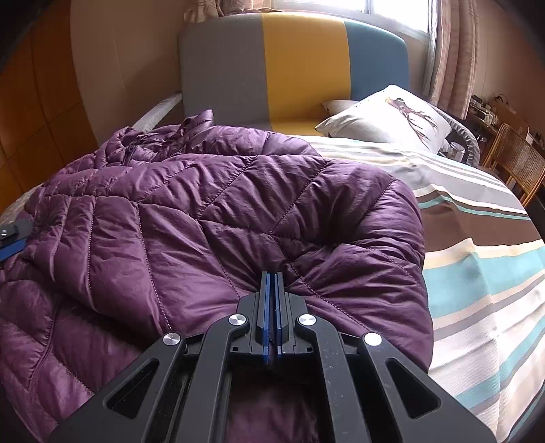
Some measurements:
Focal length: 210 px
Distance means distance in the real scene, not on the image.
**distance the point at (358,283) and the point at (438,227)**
About 13.1 cm

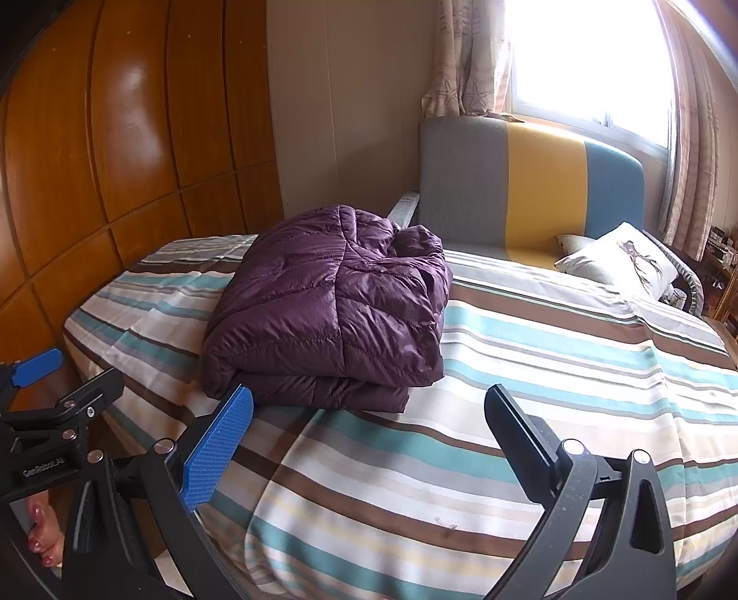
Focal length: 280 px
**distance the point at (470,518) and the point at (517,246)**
About 113.6 cm

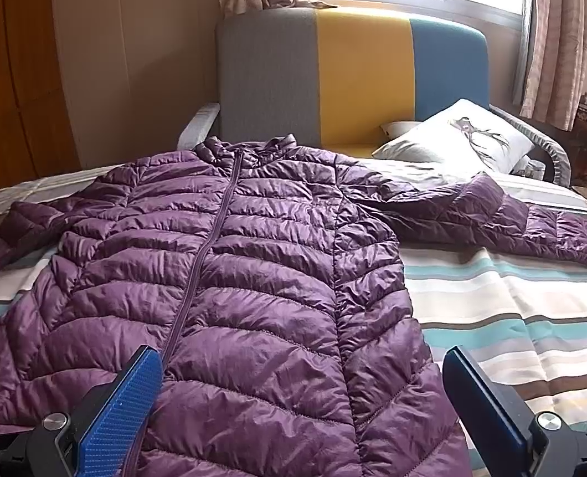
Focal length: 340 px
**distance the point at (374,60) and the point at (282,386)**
About 122.1 cm

